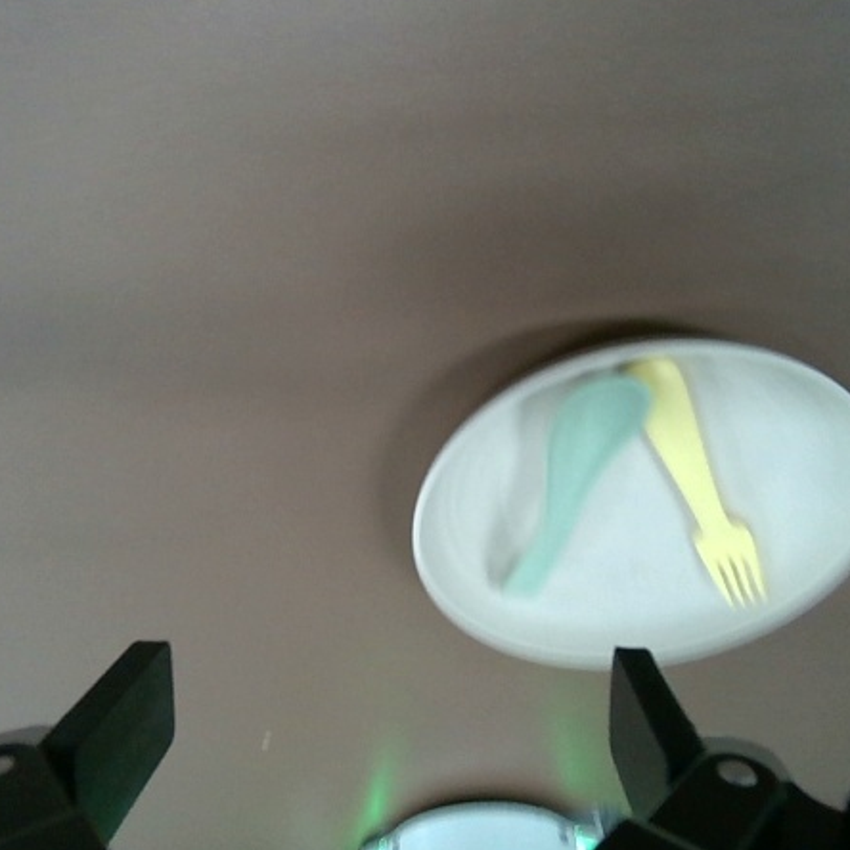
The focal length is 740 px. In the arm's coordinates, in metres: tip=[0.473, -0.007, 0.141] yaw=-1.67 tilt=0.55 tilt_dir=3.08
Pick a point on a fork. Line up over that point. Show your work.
Fork: pixel (726, 544)
Going straight down, the gripper lands at: (402, 338)
Gap right in the picture: about 0.149 m
Gap up in the picture: about -0.114 m
Picture right, in the arm's axes = (cos(yaw), sin(yaw)) = (cos(-1.67), sin(-1.67)) = (-0.099, -0.995)
Picture up, in the arm's axes = (-sin(yaw), cos(yaw)) = (0.995, -0.099)
Move = gap right * picture right + gap up * picture up = 0.149 * (-0.099, -0.995) + (-0.114) * (0.995, -0.099) = (-0.128, -0.137) m
New position = tip + move = (0.473, -0.007) + (-0.128, -0.137) = (0.345, -0.144) m
Distance to move = sqrt((-0.128)^2 + (-0.137)^2) = 0.187 m
Lined up to begin with (within 0.02 m)? 0.187 >= 0.02, so no
